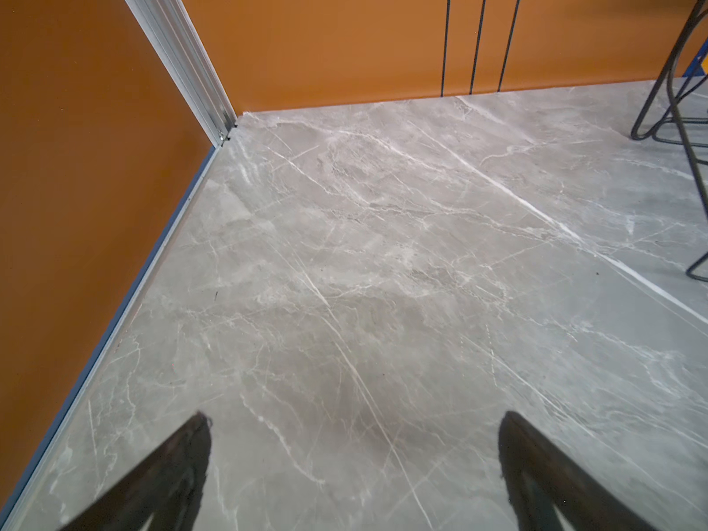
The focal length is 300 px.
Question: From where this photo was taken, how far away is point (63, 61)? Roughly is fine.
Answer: 28 centimeters.

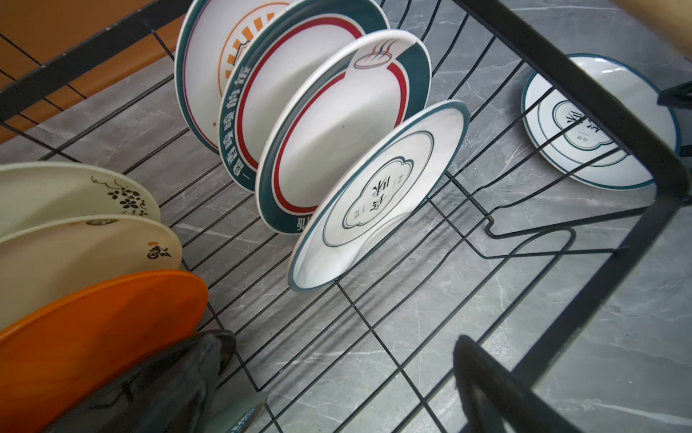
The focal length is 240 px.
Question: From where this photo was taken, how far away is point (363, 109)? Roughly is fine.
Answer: 20 centimeters.

